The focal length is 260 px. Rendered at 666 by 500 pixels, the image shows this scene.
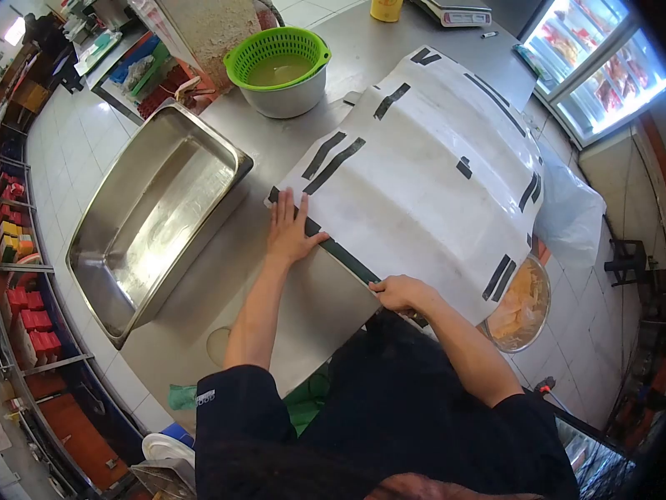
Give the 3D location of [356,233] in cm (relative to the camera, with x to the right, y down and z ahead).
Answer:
(5.3, -3.7, 56.2)

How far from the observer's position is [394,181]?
1.802ft

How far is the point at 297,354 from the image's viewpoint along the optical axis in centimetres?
56.5

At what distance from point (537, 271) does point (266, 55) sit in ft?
3.86

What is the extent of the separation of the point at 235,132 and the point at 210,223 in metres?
0.26

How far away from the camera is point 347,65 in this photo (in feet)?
1.95

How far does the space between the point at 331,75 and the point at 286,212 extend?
423 millimetres

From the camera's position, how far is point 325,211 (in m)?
0.57

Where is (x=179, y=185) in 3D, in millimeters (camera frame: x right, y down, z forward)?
(-401, -170, 571)

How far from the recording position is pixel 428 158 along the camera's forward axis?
0.54m

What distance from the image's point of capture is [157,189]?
0.56 metres

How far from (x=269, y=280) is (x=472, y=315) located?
0.47 metres

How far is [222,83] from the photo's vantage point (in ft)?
1.87

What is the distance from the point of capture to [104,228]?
1.672 ft

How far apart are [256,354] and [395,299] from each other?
0.812ft

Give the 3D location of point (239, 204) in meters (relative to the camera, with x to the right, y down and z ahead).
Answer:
(-0.210, -0.102, 0.546)

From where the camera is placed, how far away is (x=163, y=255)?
55.6 cm

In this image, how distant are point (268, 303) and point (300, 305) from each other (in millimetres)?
174
